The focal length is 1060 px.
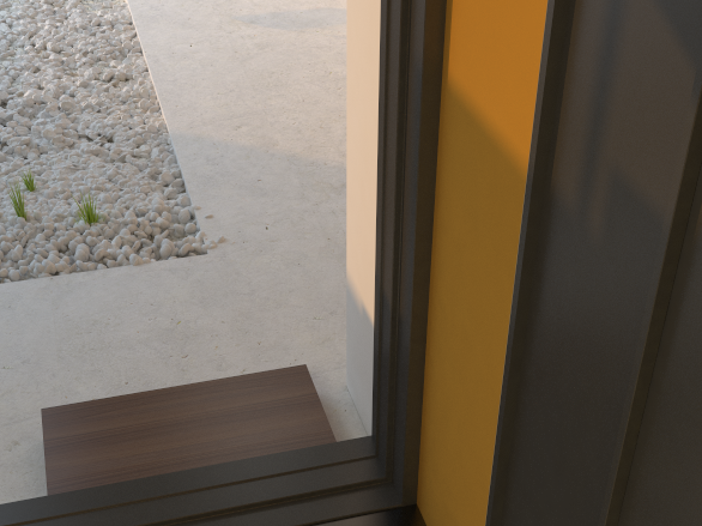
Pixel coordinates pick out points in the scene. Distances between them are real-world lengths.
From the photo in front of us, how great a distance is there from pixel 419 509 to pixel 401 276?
0.59 metres

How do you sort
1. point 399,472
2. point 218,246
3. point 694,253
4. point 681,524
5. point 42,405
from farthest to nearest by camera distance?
1. point 218,246
2. point 42,405
3. point 399,472
4. point 681,524
5. point 694,253

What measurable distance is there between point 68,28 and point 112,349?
2.65 metres

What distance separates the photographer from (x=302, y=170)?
4.00m

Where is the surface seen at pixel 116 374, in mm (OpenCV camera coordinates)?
(-664, 316, 2981)

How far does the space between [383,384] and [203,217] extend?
1562 mm

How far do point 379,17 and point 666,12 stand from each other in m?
1.04

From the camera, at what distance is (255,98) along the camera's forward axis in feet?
14.9

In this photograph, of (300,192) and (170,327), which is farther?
(300,192)

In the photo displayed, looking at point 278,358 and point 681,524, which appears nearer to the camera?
point 681,524

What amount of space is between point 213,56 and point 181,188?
44.9 inches

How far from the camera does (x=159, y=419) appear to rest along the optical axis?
2.67 metres

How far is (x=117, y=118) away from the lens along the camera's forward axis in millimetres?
4421

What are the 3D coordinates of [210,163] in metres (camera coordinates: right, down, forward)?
(-0.53, -0.37, 4.05)

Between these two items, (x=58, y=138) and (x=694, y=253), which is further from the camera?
(x=58, y=138)

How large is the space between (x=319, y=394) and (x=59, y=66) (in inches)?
104

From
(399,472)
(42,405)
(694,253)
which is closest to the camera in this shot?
(694,253)

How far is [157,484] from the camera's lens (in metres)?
2.42

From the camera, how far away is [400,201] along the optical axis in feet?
6.66

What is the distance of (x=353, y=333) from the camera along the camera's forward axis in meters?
2.76

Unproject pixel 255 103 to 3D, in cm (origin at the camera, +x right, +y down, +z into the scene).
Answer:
(-40, -66, 449)

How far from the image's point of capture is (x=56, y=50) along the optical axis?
5.07m

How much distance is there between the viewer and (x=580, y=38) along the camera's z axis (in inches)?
53.7
